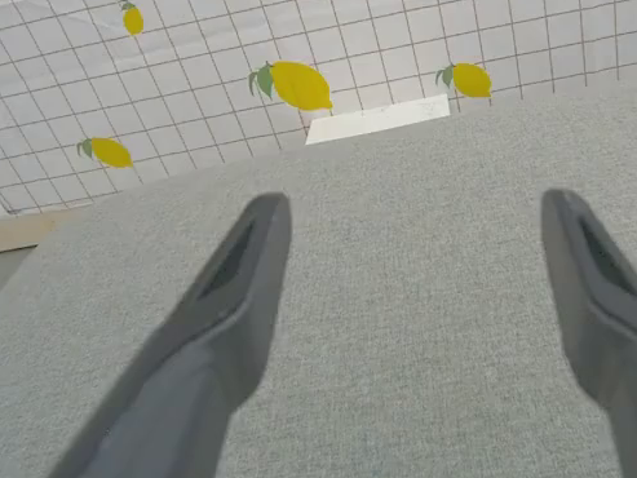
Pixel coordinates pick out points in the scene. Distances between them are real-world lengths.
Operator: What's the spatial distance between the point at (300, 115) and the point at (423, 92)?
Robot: ~20.1 centimeters
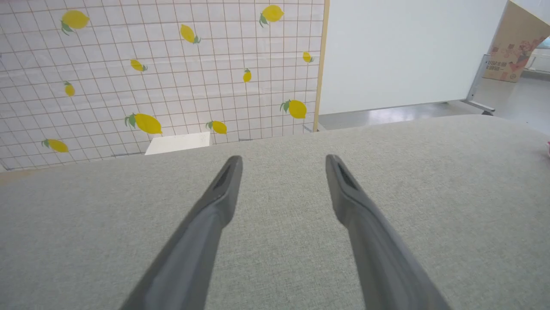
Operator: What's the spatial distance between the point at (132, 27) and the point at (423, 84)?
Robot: ~147.1 centimeters
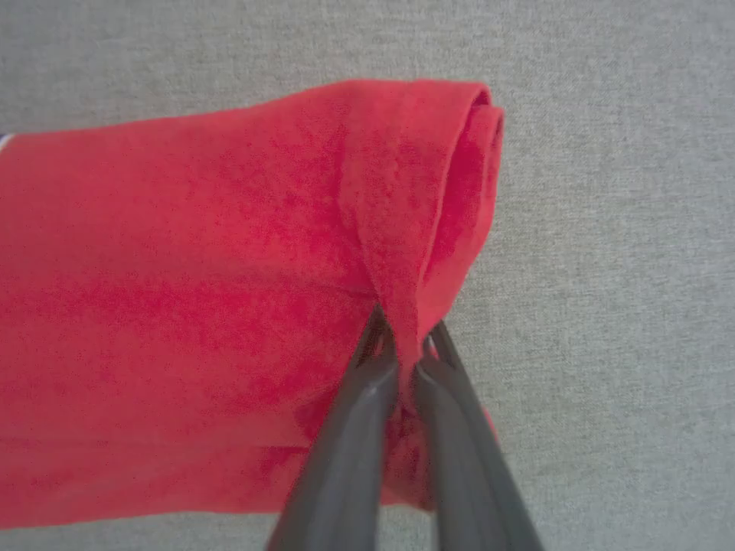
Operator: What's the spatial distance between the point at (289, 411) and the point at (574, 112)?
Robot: ~13.9 centimeters
